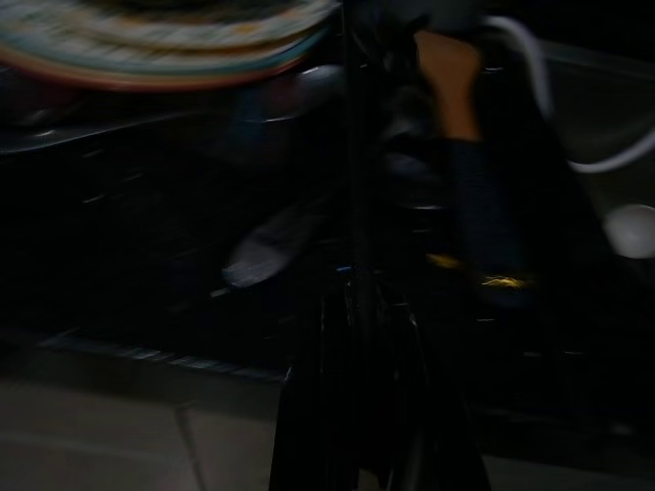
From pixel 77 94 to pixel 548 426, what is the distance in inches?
10.79

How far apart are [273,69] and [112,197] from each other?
0.12 m

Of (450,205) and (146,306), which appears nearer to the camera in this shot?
(146,306)

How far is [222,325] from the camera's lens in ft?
0.51

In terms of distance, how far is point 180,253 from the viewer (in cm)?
17.2

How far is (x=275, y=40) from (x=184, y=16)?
0.06 meters

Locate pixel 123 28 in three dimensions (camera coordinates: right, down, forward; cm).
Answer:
(-11.7, -12.6, 22.9)

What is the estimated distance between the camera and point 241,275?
6.70 inches

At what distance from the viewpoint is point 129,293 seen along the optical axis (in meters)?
0.16

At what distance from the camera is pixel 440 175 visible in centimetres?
21.6

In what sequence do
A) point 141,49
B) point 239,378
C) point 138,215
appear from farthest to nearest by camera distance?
point 141,49 > point 138,215 > point 239,378

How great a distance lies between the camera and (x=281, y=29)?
0.812 feet

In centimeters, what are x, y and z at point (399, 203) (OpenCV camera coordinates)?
(3.5, -2.2, 20.0)

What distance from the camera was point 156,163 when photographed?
0.20 m

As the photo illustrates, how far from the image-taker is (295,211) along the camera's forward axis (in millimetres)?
198

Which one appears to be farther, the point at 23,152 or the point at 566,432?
the point at 23,152

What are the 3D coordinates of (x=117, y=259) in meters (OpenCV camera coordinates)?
(-0.086, 0.004, 0.165)

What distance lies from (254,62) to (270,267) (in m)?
0.13

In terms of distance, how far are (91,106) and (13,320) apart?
127 mm

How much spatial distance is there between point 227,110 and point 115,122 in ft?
0.20

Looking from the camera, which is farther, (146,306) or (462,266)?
(462,266)

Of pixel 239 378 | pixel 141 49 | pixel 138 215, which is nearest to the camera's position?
pixel 239 378

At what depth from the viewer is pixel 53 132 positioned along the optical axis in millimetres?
205
